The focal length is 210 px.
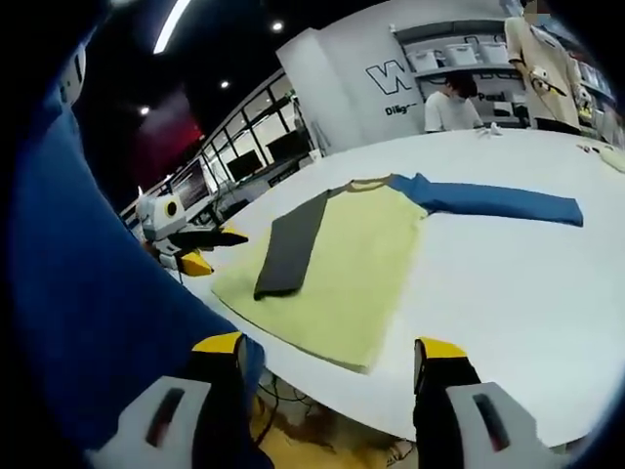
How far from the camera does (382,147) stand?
96.7cm

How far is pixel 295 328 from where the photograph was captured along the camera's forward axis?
0.725 ft

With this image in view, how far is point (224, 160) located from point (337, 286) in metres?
6.01

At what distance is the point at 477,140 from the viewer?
1.845 ft

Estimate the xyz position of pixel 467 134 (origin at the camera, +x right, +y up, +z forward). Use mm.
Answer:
(662, 501, 677)

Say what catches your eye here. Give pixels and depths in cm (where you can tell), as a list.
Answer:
- blue sleeve (498, 200): 23.5 cm
- white table (508, 293)

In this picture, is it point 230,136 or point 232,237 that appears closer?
point 232,237

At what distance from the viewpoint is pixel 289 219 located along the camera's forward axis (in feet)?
1.69

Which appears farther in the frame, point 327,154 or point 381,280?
point 327,154

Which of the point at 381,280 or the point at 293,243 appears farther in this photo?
the point at 293,243

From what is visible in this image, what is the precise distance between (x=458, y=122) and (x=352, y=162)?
102.7cm

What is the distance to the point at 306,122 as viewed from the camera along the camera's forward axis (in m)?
2.51

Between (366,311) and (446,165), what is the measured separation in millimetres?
465

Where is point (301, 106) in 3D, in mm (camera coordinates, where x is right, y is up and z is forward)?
(-323, 1954, 2475)

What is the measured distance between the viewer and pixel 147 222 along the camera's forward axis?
0.780ft

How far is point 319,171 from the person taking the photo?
96.8 cm

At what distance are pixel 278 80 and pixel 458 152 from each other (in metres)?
4.02

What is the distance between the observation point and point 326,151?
281.7 centimetres
